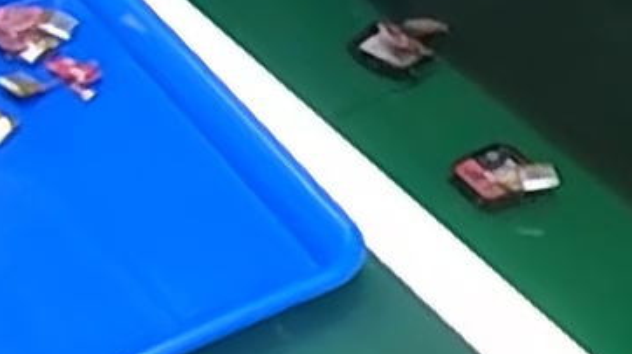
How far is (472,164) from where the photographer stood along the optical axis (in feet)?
2.19

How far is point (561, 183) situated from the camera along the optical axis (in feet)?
2.16

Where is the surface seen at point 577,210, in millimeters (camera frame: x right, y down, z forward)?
(136, 17, 658)

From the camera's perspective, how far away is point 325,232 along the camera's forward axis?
23.21 inches

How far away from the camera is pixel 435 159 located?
2.229ft

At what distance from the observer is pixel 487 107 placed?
69.3 cm

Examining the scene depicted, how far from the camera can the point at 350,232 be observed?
0.59 metres

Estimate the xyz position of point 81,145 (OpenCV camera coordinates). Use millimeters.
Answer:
(-124, -16, 671)

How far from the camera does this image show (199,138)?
0.67 meters

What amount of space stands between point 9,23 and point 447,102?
0.840 feet

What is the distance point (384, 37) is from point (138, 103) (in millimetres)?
156

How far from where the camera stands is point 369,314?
0.59 meters

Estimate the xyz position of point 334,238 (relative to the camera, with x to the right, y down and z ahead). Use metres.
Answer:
(0.009, 0.028, 0.586)

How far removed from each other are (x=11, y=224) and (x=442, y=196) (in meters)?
0.22

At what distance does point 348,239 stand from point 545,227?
0.13 meters

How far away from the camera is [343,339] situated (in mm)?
583

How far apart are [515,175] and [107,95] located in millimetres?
227
